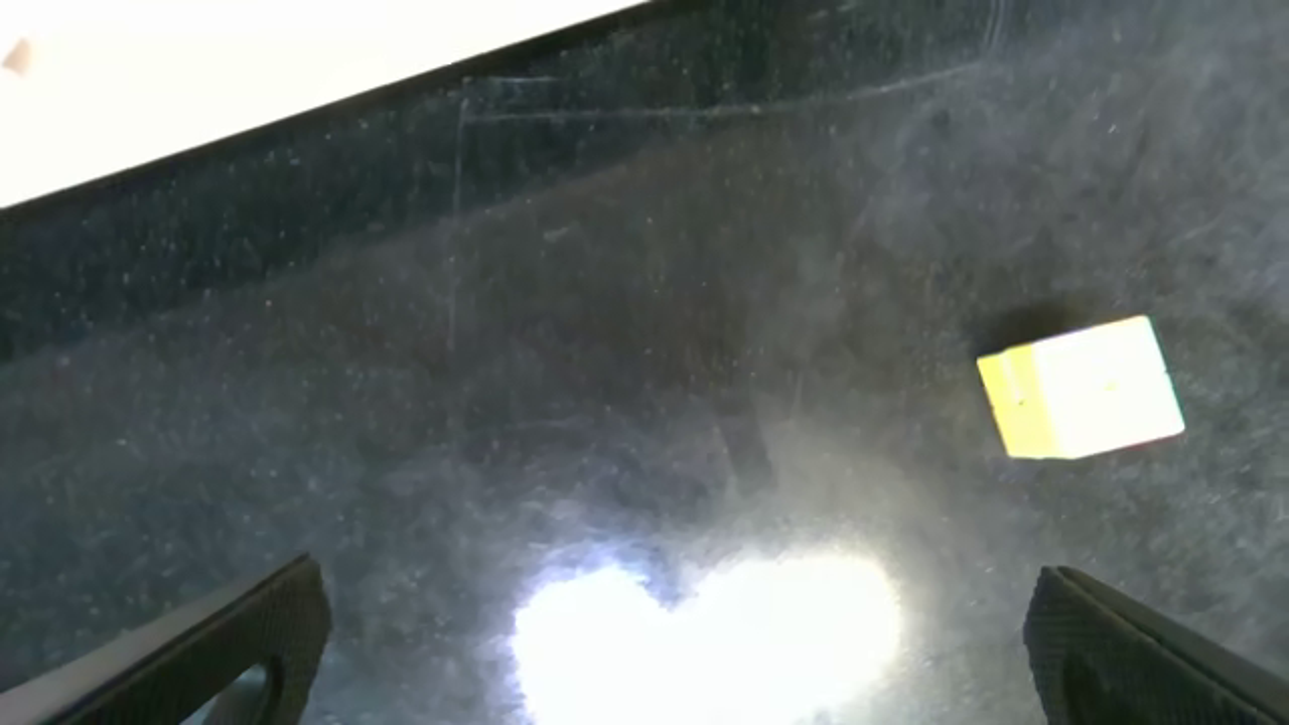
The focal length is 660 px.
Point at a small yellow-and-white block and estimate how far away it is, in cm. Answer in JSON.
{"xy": [1084, 387], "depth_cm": 27.4}
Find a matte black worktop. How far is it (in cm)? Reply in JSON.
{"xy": [504, 363], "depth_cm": 32.9}
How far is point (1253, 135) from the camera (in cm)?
33.5
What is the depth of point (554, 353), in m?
0.33
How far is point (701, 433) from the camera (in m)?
0.32
